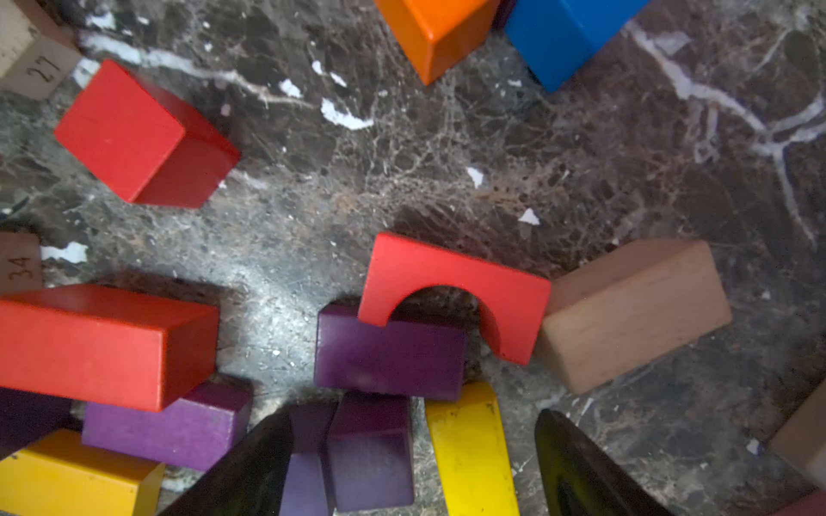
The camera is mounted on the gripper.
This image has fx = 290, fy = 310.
Operator: Which way, right or left in the camera's view, would the plain wood block near (643, 299) move if kicked on the side turned toward the purple cube near (405, 359)?
A) left
B) right
Robot: B) right
Operator: Is more or less of the blue cube near (557, 33) found on the photo's right half than on its left half?
A) less
B) more
Robot: B) more
Operator: If I slice the image with a vertical cut through the gripper, which piece, right or left, would not contain the plain wood block near (643, 299)?
A) right
B) left
Robot: B) left
Operator: Using top-left origin pixel coordinates, which of the plain wood block near (643, 299) or the blue cube near (557, 33) has the maximum vertical coordinate?
A) the blue cube
B) the plain wood block
Robot: B) the plain wood block
Operator: Taking max over x of the image's centre point and the blue cube near (557, 33), which would be picked, the centre or the object?
A) the object
B) the centre
Robot: A) the object
